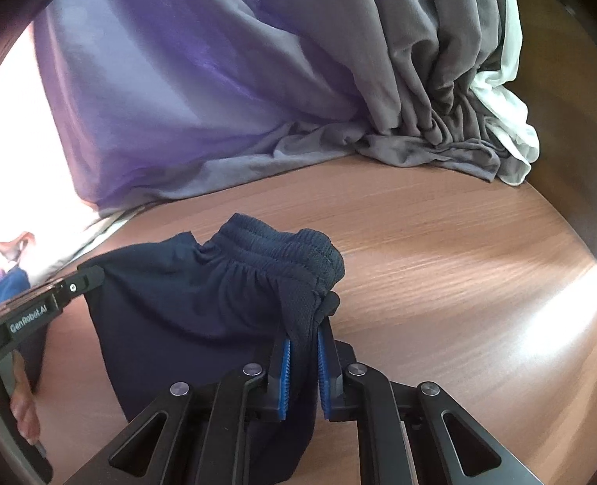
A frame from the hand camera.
[request] For this image, determine the depth of the desk at pixel 437,262. Use mm.
[reply] 203
[request] What depth does the camera see the navy shorts at pixel 191,301 at (mm)?
[reply] 156
[request] Under 70 mm from the camera, the elastic waistband at pixel 285,250? True or false?
[reply] False.
